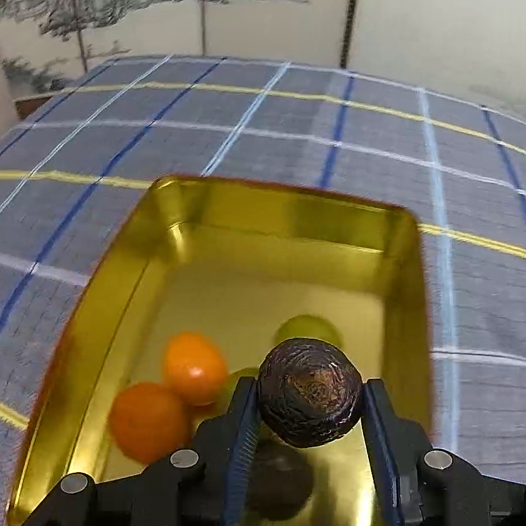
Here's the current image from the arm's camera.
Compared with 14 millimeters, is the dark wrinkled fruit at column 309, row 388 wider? yes
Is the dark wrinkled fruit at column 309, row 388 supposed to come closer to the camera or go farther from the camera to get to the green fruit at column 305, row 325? farther
